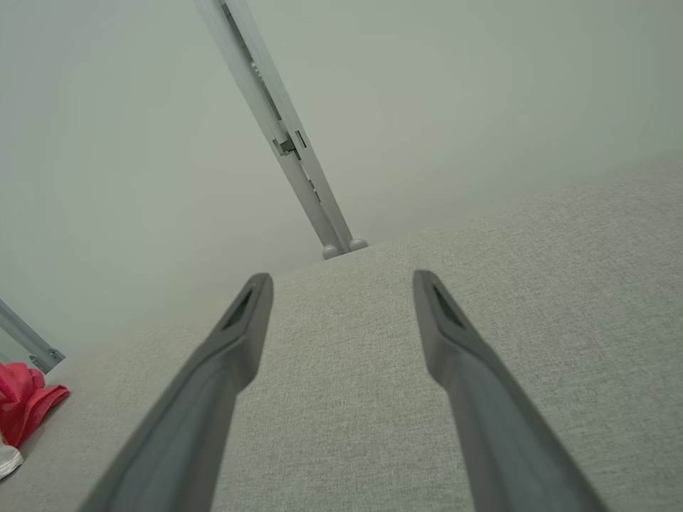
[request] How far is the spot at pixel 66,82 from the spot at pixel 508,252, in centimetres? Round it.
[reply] 86 cm
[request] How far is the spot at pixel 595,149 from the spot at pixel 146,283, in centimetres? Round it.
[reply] 106 cm
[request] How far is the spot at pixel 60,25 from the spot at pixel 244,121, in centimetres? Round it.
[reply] 38 cm
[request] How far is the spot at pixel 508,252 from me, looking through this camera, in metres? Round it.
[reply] 0.34 m
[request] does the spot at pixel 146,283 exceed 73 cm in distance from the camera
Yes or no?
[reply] yes
